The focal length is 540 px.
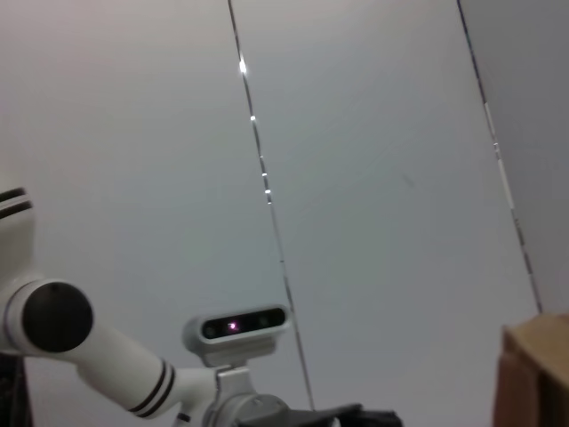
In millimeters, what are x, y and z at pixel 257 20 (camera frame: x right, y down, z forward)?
(-59, -343, 952)

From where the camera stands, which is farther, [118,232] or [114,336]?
[118,232]

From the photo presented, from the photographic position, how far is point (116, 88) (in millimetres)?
882

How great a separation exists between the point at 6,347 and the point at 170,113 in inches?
20.13

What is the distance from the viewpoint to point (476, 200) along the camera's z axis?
96.0 cm

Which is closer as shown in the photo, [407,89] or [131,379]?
[131,379]

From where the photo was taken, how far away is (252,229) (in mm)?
882

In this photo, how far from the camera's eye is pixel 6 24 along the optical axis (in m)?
0.871

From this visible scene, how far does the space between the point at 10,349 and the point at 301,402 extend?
1.613ft

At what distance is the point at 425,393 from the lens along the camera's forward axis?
2.889 feet

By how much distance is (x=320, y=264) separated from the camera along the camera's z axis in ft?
2.918

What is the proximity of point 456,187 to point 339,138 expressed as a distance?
8.93 inches

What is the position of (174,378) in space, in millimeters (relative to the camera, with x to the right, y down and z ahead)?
(-116, 163, 540)

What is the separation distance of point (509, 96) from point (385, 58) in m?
0.230

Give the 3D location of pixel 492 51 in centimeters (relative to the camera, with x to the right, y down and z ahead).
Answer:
(36.8, -29.9, 99.2)

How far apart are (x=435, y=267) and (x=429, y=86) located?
0.331 metres

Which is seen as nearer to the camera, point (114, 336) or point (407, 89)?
point (114, 336)

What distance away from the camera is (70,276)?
0.820 m

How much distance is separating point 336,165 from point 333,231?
0.115 metres

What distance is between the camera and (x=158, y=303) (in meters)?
0.836

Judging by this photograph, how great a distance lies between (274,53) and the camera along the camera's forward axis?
94.6 cm
